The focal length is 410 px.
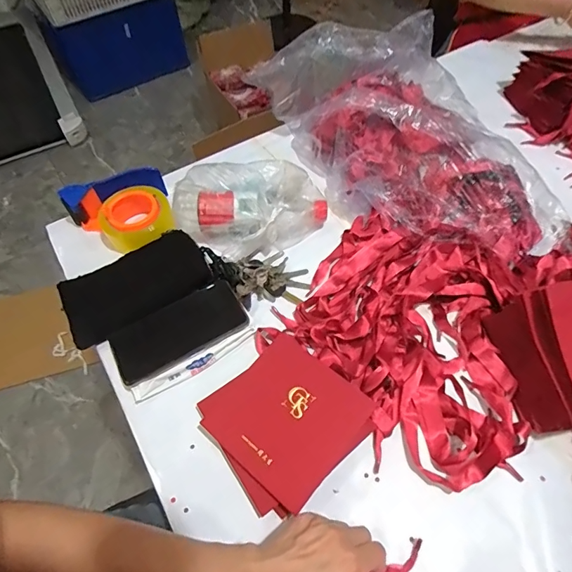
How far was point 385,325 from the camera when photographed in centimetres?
52.3

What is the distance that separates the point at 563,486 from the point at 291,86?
687 millimetres

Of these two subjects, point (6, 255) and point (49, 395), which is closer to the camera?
point (49, 395)

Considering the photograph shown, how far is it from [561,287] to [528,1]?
747mm

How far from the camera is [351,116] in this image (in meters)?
0.625

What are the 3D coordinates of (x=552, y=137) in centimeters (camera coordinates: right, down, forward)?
(46.2, -25.8, 70.6)

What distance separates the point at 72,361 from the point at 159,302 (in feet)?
3.347

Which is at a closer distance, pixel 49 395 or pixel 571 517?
pixel 571 517

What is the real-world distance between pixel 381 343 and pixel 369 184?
0.230 meters

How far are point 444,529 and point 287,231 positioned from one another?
1.322 feet

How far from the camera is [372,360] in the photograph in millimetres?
488

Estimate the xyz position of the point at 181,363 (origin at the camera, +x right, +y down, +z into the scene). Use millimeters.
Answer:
(-129, 96, 503)

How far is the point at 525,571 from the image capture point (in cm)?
38.6

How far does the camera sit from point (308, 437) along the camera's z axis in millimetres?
433

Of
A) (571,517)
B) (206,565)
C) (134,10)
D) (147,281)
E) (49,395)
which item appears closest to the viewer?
(206,565)

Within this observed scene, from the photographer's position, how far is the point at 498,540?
0.402 metres

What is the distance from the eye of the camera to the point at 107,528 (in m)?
0.339

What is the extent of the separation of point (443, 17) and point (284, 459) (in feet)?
3.505

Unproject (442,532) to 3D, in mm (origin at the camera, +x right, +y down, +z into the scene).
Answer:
(157, 247, 408)

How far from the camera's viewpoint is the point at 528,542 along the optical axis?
0.401 metres

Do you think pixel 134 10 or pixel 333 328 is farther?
pixel 134 10

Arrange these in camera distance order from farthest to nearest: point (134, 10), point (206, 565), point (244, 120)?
point (134, 10) → point (244, 120) → point (206, 565)

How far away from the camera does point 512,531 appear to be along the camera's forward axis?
1.333 ft
